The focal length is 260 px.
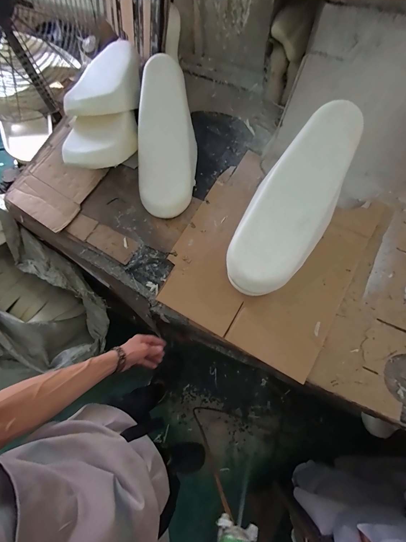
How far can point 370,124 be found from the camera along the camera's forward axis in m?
0.814

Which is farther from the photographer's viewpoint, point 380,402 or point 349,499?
point 349,499

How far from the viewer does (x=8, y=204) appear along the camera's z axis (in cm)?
88.9

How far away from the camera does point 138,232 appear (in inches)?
32.97

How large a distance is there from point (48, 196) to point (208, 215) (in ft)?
1.789

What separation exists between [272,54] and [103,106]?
0.596 metres

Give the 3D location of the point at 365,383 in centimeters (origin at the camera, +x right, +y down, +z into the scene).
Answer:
(43.0, 30.0, 66.3)

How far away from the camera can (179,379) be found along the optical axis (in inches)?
53.13

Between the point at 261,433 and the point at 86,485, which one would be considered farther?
the point at 261,433

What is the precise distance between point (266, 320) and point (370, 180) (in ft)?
2.001

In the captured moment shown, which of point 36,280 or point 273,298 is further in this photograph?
point 36,280

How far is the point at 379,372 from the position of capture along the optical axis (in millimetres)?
677

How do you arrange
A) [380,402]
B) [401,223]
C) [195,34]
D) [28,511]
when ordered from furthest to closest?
[195,34] > [401,223] > [380,402] > [28,511]

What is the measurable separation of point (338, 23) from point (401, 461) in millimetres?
1492

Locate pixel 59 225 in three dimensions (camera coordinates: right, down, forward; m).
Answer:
(-0.468, -0.146, 0.844)

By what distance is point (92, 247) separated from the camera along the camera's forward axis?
84.2 centimetres

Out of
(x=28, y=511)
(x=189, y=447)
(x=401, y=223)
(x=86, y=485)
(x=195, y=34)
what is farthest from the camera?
(x=189, y=447)

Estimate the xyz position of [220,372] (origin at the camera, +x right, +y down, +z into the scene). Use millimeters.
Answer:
(98, 560, 1378)

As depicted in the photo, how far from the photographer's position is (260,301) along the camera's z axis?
734 mm

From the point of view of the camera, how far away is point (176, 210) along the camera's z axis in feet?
2.775

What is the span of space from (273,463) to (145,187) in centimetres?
135.9

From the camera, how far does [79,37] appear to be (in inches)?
51.01

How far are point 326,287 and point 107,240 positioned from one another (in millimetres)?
696
